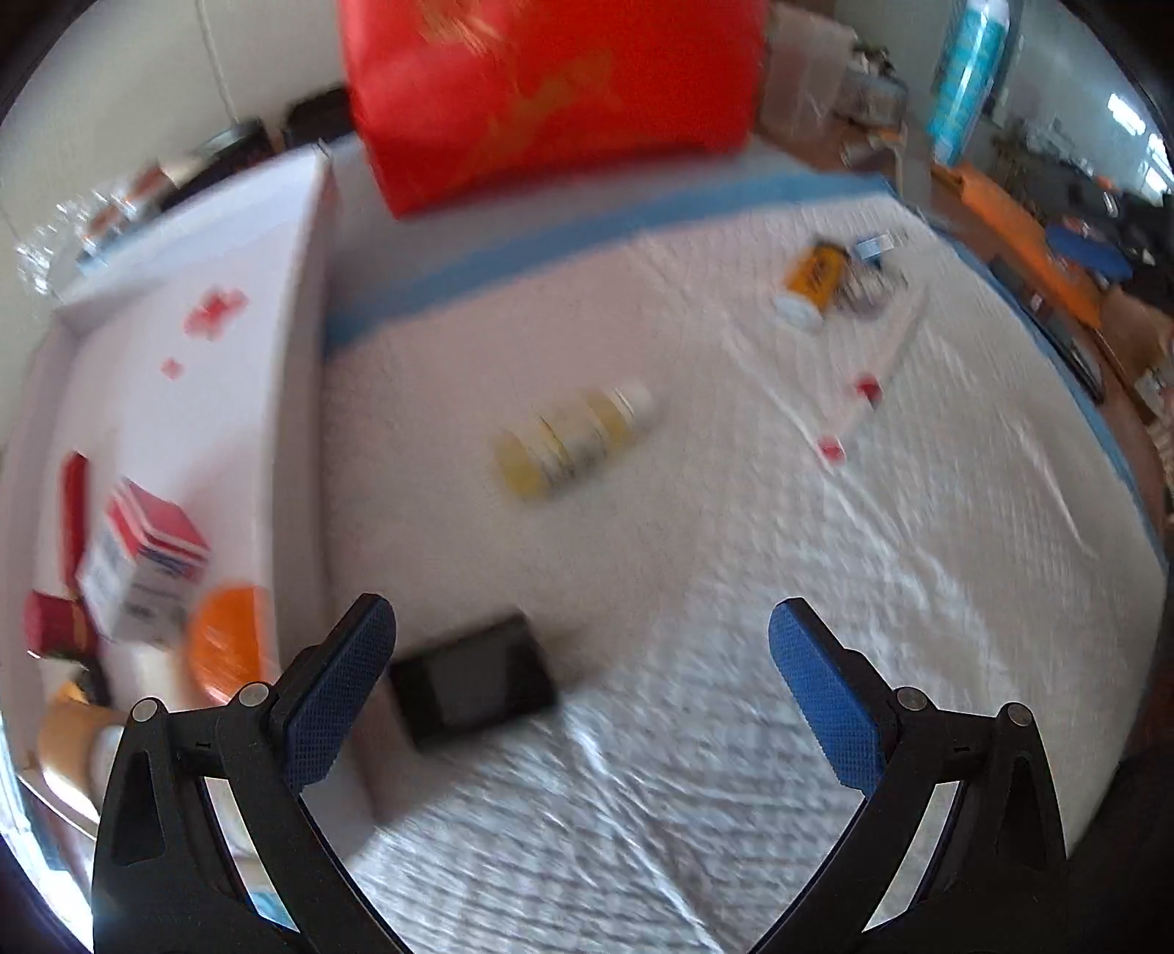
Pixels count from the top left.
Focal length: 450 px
closer to viewer the yellow bottle at x=573, y=441 vs the small black box at x=472, y=683 = the small black box
the yellow bottle at x=573, y=441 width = 2.2 centimeters
the yellow bottle at x=573, y=441 end-to-end length = 5.6 centimeters
distance the yellow bottle at x=573, y=441 to the small black box at x=472, y=683 = 7.6 centimeters
